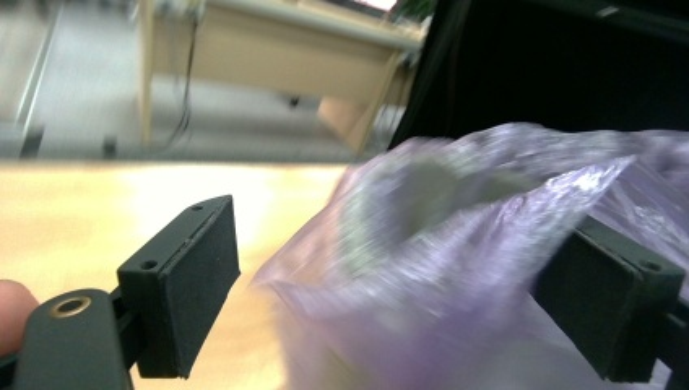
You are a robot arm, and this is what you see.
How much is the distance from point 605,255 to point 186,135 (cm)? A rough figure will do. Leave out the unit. 192
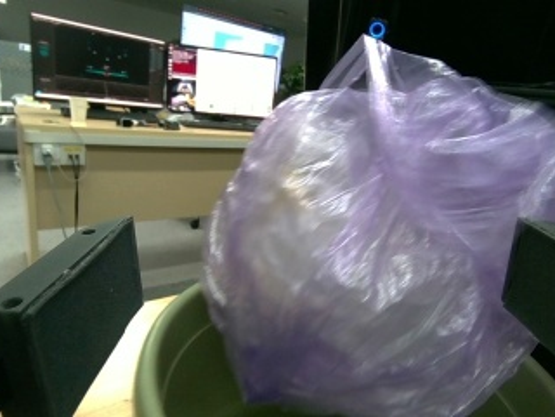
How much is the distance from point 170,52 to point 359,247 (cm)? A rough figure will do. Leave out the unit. 212
